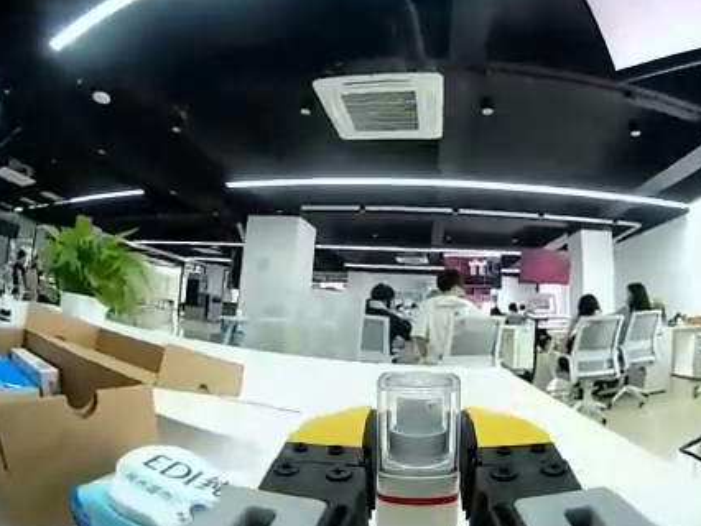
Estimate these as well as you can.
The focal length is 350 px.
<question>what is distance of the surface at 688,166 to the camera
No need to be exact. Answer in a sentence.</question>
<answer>The surface at 688,166 sits about 2.6 meters away.</answer>
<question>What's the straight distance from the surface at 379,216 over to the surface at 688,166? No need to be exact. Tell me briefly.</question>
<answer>approx 4.5 meters</answer>
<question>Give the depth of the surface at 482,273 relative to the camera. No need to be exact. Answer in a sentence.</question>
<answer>Its depth is about 3.4 meters.</answer>
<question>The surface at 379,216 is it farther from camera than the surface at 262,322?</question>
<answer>Yes.</answer>
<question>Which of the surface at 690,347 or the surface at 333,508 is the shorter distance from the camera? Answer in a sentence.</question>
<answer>The surface at 333,508 is closest.</answer>
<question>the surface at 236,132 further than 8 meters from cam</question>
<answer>No.</answer>
